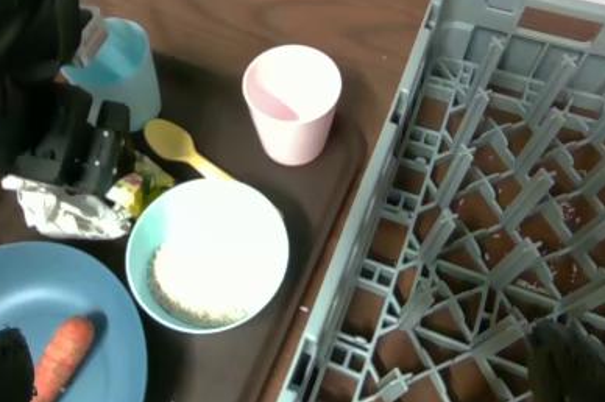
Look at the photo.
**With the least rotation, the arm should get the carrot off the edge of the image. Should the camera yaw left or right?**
right

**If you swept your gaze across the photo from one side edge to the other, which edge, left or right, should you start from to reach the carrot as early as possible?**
left

